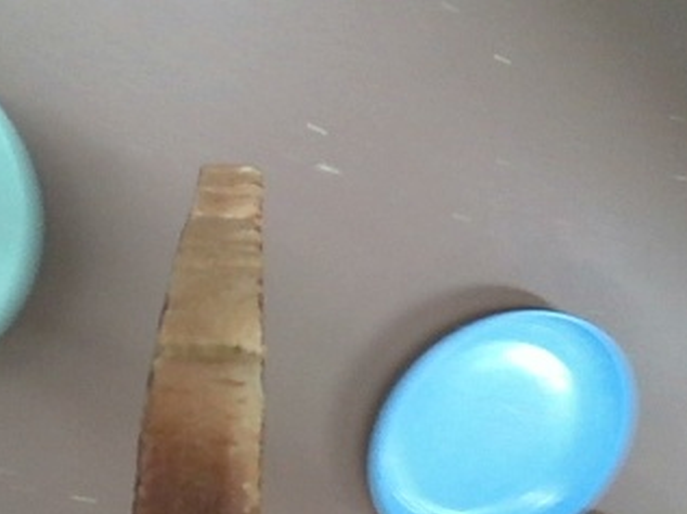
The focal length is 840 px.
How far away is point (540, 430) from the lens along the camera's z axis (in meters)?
0.626

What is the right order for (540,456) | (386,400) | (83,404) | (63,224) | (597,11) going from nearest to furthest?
1. (63,224)
2. (83,404)
3. (597,11)
4. (386,400)
5. (540,456)

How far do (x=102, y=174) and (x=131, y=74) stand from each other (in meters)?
0.056

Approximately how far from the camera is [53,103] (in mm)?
447

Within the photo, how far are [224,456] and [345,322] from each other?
443 mm

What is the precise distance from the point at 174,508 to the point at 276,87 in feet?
1.319

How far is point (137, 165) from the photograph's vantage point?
47.3 cm

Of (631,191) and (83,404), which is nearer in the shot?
(83,404)

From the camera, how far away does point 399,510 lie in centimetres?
59.3

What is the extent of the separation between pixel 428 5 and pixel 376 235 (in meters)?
0.136

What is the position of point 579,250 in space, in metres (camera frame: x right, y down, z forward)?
(0.158, -0.003, 0.596)

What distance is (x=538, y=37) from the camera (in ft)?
1.758

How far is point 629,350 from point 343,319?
0.230m

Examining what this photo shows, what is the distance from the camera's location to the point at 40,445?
1.647ft

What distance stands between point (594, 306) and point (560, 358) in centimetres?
4.4

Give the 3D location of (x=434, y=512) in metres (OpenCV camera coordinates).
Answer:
(0.066, 0.188, 0.612)

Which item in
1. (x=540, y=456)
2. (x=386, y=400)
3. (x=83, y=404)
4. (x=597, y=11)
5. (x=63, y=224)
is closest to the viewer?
(x=63, y=224)

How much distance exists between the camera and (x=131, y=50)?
0.454 metres

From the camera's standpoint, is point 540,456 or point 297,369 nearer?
point 297,369

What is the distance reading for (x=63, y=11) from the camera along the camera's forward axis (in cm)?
43.6

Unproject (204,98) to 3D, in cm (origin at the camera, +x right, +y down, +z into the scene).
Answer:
(-7.8, -8.8, 47.5)

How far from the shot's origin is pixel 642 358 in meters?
0.648
